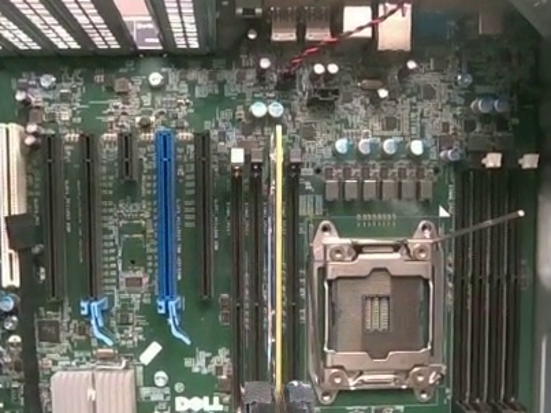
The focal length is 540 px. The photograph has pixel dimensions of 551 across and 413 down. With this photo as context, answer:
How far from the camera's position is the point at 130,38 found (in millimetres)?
268

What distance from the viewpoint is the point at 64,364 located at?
28.9 centimetres

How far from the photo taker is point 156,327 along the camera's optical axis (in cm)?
29.4

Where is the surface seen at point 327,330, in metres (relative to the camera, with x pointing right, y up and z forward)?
(0.029, -0.069, 0.300)

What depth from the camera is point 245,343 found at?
0.971 feet

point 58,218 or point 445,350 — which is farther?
point 445,350

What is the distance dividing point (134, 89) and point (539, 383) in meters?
0.28

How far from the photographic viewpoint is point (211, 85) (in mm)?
298

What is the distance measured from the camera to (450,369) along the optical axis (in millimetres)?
310

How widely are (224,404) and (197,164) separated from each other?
0.443 feet

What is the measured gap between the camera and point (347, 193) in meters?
0.30

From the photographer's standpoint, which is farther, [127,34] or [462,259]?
[462,259]

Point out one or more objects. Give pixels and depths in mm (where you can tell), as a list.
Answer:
- ram (279, 256)
- motherboard (133, 242): 293 mm

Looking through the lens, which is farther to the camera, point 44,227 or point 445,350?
point 445,350

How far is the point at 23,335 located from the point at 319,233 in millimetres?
171

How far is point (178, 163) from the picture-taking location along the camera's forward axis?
0.30 m

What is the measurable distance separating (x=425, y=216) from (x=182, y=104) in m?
0.15

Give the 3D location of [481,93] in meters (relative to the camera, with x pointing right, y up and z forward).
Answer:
(0.115, 0.063, 0.312)
